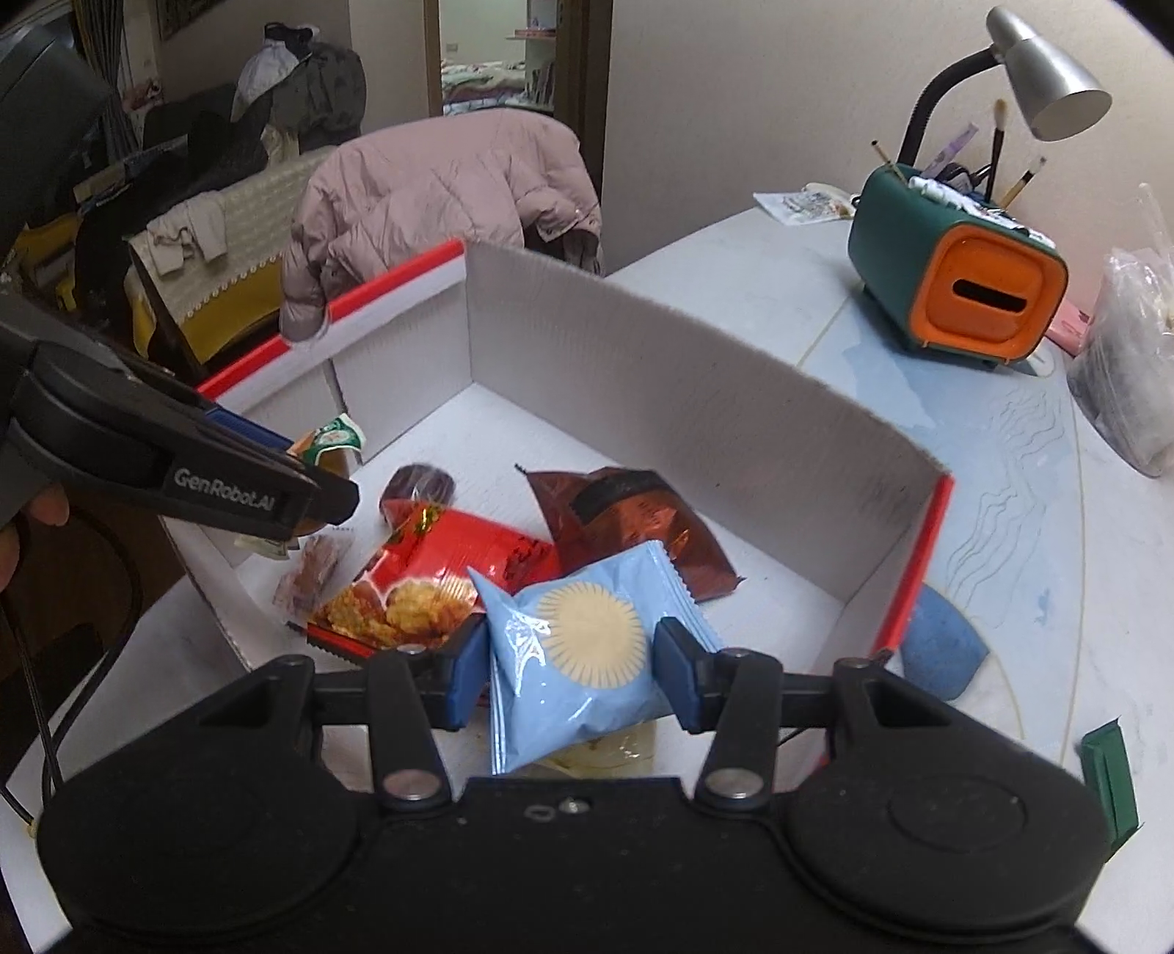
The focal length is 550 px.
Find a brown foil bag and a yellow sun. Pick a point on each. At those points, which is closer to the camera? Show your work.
Brown foil bag: at (632, 522), depth: about 21.5 cm
Yellow sun: at (580, 646), depth: about 13.5 cm
Comparison: 13.5 < 21.5
Closer to the camera: yellow sun
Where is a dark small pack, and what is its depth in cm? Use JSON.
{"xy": [419, 485], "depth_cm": 27.0}
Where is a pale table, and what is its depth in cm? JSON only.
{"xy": [1028, 514], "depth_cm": 30.6}
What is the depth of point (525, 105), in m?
2.396
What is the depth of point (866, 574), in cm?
23.9
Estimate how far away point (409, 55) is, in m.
1.334
